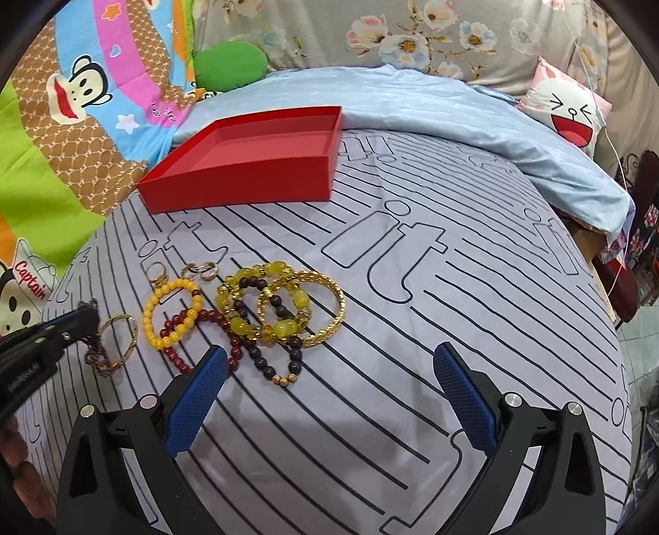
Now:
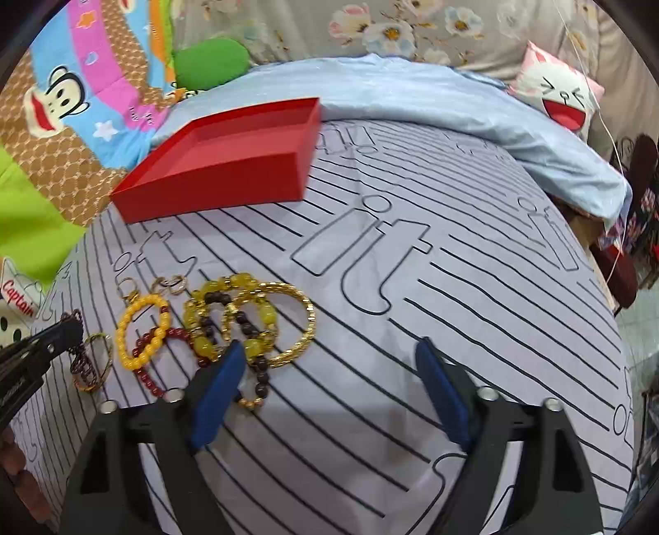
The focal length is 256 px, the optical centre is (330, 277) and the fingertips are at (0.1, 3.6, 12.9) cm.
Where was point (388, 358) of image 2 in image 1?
[410, 340]
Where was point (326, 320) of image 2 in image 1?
[354, 306]
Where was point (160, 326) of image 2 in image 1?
[192, 307]
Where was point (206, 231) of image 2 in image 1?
[237, 224]
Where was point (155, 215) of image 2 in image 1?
[181, 206]
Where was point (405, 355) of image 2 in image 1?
[425, 338]
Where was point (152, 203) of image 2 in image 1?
[179, 195]
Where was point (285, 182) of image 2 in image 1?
[312, 184]
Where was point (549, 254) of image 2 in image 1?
[551, 259]
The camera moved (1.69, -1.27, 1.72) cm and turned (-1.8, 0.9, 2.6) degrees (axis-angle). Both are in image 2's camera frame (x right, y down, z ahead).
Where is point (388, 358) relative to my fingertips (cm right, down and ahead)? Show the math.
In image 1: (410, 340)
Lens distortion: small
Corrected for the turn = (410, 340) rotated by (1.8, -0.9, -2.6) degrees = (408, 328)
Shift in y = 328 - 358 = -30 px
Pixels from centre = 328 - 277 = 51 px
Depth = (focal length * move down - pixels from centre * move ahead) / shift = (256 * (-1.27) - 51 * 1.72) / (-30) = (-325.12 - 87.72) / (-30) = -412.84 / (-30) = 13.8 cm
Right of the camera ~ 3.3 cm
Down from the camera ~ 4.6 cm
From the fingertips = (right, down, depth) - fingertips = (3.3, 4.6, 13.8) - (0.1, 3.6, 12.9) = (3.2, 1.0, 0.9) cm
Between the fingers? maybe
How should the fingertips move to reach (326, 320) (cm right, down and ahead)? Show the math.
In image 1: (354, 306)
Lens distortion: small
Corrected for the turn = (354, 306) rotated by (1.8, -0.9, -2.6) degrees = (351, 297)
Shift in x = 351 - 326 = 25 px
Pixels from centre = 351 - 330 = 21 px
Depth = (focal length * move right - pixels from centre * move ahead) / shift = (256 * 1.69 - 21 * 1.72) / 25 = (432.64 - 36.12) / 25 = 396.52 / 25 = 15.9 cm
Right of the camera = (x - centre x) * depth / focal length = (326 - 330) * 15.9 / 256 = -0.2 cm
Down from the camera = (y - centre y) * depth / focal length = (320 - 277) * 15.9 / 256 = 2.7 cm
From the fingertips = (right, down, depth) - fingertips = (-0.2, 2.7, 15.9) - (0.1, 3.6, 12.9) = (-0.3, -0.9, 3.0) cm
Between the fingers? no
